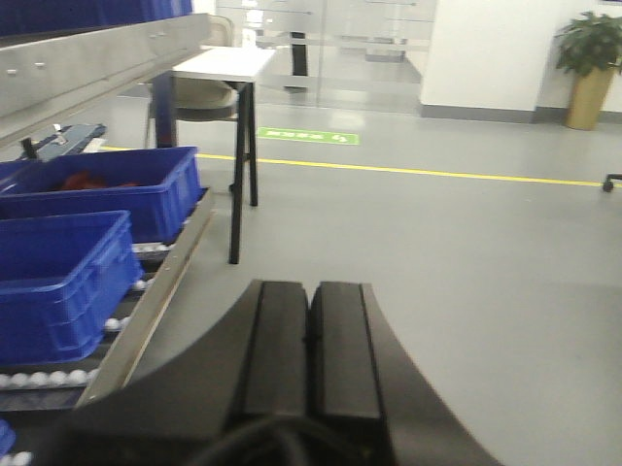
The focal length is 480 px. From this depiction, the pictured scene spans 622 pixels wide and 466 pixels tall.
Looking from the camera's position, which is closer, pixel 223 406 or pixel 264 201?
pixel 223 406

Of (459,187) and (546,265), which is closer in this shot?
(546,265)

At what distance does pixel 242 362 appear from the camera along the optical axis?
0.089 meters

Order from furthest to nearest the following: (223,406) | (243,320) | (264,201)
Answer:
(264,201) → (243,320) → (223,406)

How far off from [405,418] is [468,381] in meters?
1.460

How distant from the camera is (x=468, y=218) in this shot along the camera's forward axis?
243.6cm

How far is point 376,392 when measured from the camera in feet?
0.278

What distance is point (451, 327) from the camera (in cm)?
160.9

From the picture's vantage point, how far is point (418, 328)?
159.2 cm

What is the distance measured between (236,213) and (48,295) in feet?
3.619

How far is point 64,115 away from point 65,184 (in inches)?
35.64

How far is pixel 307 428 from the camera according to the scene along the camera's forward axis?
0.263ft

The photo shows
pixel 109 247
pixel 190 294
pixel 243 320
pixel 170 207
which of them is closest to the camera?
pixel 243 320

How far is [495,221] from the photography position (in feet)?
7.959

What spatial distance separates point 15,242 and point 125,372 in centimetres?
34.6

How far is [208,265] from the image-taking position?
1898 mm

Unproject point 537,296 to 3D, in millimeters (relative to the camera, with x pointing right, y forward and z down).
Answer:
(896, 1808, 319)

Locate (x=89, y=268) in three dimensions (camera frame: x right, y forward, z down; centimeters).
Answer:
(-39.3, 90.8, 10.7)

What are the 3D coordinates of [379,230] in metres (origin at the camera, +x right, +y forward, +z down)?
(0.382, 2.266, 0.089)

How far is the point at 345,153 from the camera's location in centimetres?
333.6

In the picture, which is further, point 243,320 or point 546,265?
point 546,265

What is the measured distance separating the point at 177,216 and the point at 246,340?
1.306m

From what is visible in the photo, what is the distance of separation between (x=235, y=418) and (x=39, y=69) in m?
0.669
